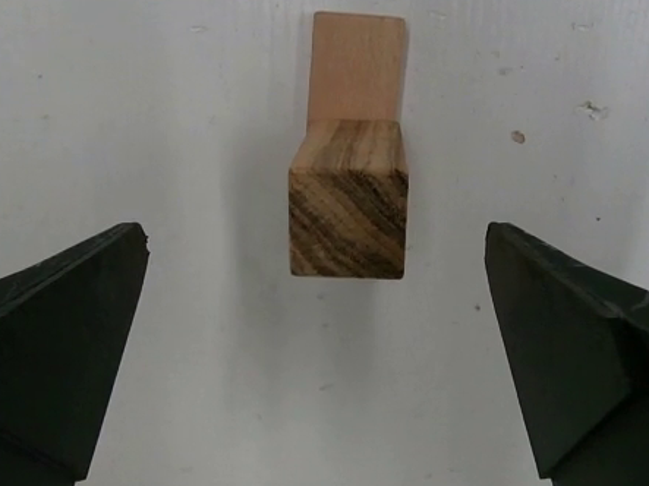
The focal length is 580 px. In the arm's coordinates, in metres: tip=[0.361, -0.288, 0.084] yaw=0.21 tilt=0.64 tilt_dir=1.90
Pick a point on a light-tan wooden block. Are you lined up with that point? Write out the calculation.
Light-tan wooden block: pixel (356, 62)
Going straight down, the gripper lands at: (311, 235)
Offset right in the image ≈ 0.009 m
Offset up in the image ≈ 0.041 m
Image right, in the arm's axes = (cos(yaw), sin(yaw)) = (cos(0.21), sin(0.21)) = (0.978, 0.208)
Image up, in the arm's axes = (-sin(yaw), cos(yaw)) = (-0.208, 0.978)
Move = offset right * image right + offset up * image up = 0.009 * (0.978, 0.208) + 0.041 * (-0.208, 0.978) = (0.000, 0.042) m
Target = tip + move = (0.361, -0.288) + (0.000, 0.042) = (0.361, -0.246) m
Length of the move = sqrt(0.000^2 + 0.042^2) = 0.042 m
Lined up (within 0.02 m)? 0.042 >= 0.02, so no
